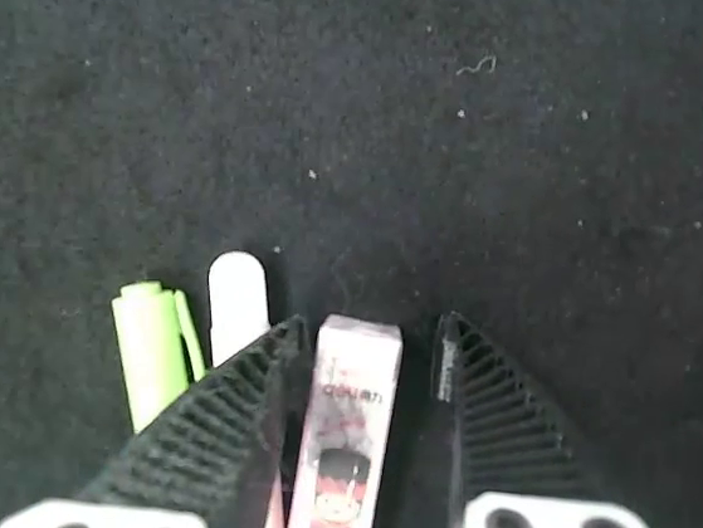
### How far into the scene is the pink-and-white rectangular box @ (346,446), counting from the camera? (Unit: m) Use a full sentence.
The camera is separated from the pink-and-white rectangular box @ (346,446) by 0.121 metres.

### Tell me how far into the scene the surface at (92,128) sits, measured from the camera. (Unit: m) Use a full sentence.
The camera sees the surface at (92,128) at a depth of 0.136 metres.

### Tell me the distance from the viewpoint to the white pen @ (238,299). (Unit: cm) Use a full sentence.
The white pen @ (238,299) has a depth from the camera of 12.7 centimetres.

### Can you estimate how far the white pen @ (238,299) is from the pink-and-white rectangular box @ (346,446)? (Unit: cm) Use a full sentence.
distance from the pink-and-white rectangular box @ (346,446) to the white pen @ (238,299) is roughly 4.0 centimetres

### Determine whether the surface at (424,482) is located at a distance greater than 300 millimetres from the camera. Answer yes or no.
No

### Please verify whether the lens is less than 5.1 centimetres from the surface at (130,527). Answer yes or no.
No

